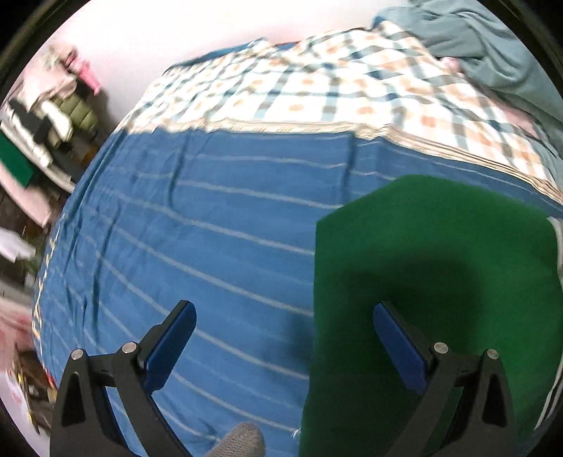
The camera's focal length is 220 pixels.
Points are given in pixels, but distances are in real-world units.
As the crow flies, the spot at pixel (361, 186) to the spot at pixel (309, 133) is 14.4 cm.
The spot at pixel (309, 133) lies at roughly 35.1 cm from the camera.
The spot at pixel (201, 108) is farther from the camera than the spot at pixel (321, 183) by 16.5 cm.
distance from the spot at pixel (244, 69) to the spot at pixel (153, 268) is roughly 63.0 cm
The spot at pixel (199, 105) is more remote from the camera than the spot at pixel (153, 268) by 18.2 cm.
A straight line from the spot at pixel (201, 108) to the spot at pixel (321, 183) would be 41.3 cm long.
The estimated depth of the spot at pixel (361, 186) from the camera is 28.8 cm.
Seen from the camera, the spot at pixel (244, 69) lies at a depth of 51.9 cm.
